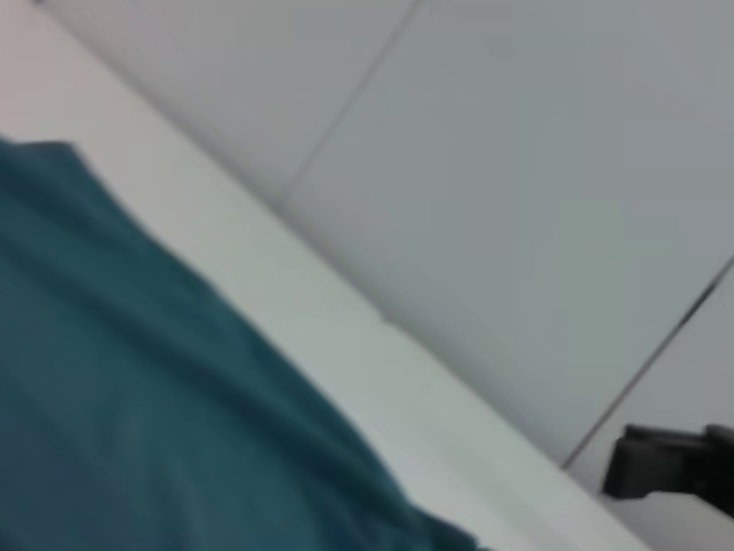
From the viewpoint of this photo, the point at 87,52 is 117 cm away.
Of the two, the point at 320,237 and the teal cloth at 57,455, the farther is the point at 320,237.
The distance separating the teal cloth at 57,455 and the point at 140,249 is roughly 27 cm.
